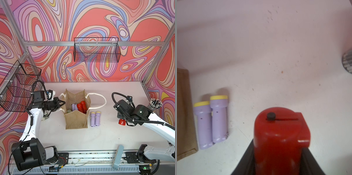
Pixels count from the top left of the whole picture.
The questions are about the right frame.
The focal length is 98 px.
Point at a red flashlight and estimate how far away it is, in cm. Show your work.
Location: (277, 130)
Edge pixels: (253, 141), (310, 141)
Size in the image = 310 − 253 = 57 px
Real size ≈ 4.0 cm
Distance from the camera = focal length × real size / size in the image = 98 × 4.0 / 57 = 6.9 cm
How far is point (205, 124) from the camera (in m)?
0.271
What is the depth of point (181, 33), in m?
0.367
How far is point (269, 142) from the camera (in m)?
0.064
